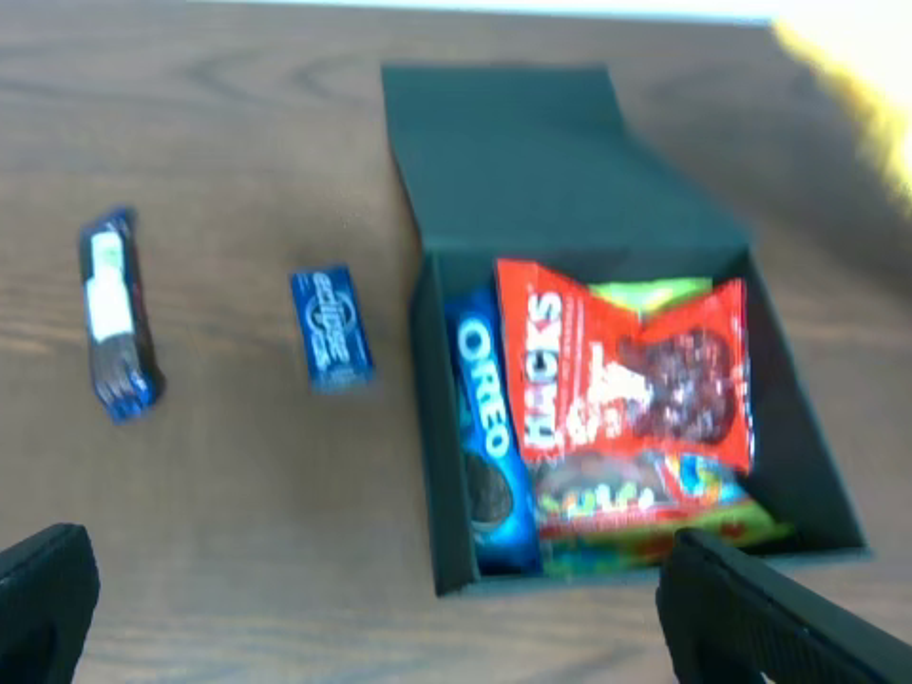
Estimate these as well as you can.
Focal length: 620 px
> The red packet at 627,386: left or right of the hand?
right
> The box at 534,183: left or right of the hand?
right
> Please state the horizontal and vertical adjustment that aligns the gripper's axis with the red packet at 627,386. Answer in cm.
right 14.5 and down 10.4
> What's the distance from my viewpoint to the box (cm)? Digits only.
41.5
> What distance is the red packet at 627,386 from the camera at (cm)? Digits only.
35.0
